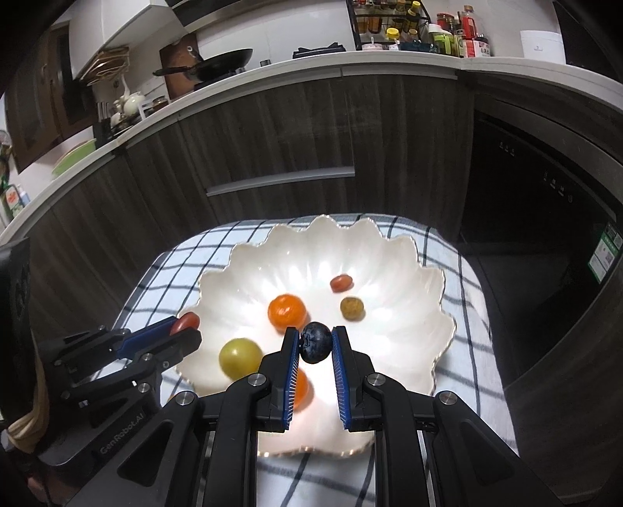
### Estimate the camera's range to the brownish fruit at <352, 309>. Answer in centimeters.
25.9 centimeters.

### How far from the brownish fruit at <352, 309> is point <111, 294>, in centimeters?
102.3 centimeters.

### Judging by depth only, is point <111, 294> nearer to the viewer than the round blueberry at <315, 342>?
Nope.

### Going by depth from the camera, is the small red grape at <342, 283> the nearer one relative to the yellow-green fruit at <240, 357>?
Nope.

### Tell me whether point <344, 68> is closer to the camera than point <214, 206>.
Yep.

### From the camera, how far is point <379, 291>, in centimeters?
28.0 centimeters.

### What's the depth to point <449, 295>, in centimeters?
26.6 centimeters.

### distance from camera to point <194, 147>, in centimeters?
73.4 centimeters.

